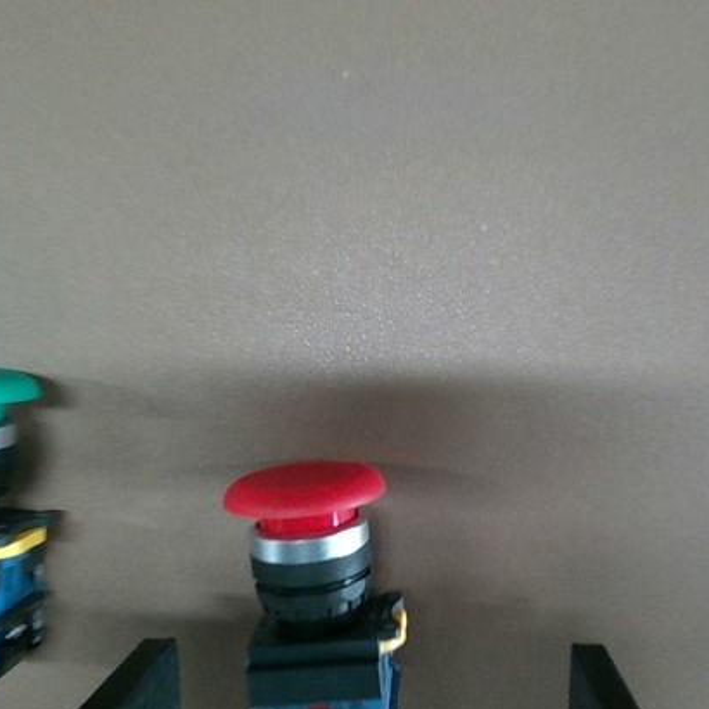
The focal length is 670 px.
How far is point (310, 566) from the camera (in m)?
0.15
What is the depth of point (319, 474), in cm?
16.3
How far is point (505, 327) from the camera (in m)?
0.18
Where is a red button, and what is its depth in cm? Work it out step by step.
Location: (303, 500)
Endpoints: (225, 507), (382, 492)
Apparent size = sqrt((382 - 225)^2 + (507 - 492)^2) = 158 px
Physical size ≈ 3.6 cm
Depth = focal length * physical size / apparent size = 670 * 3.6 / 158 = 15.3 cm
